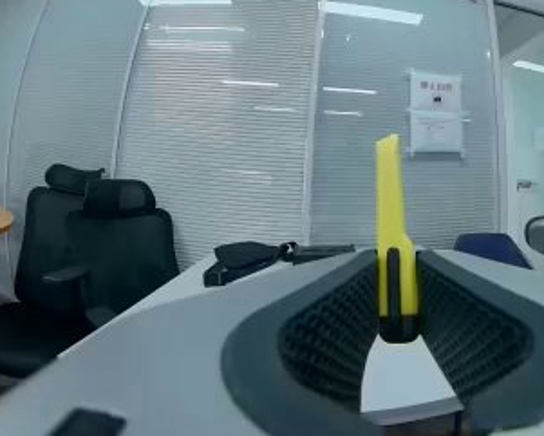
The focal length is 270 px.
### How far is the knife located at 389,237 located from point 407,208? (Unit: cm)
130.3 centimetres

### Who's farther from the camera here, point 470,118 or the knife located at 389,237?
point 470,118

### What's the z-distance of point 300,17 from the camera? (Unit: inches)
47.6 inches

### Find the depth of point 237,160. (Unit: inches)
54.6 inches

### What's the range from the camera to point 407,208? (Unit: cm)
126.8 centimetres

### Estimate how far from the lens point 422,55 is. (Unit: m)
1.104 metres

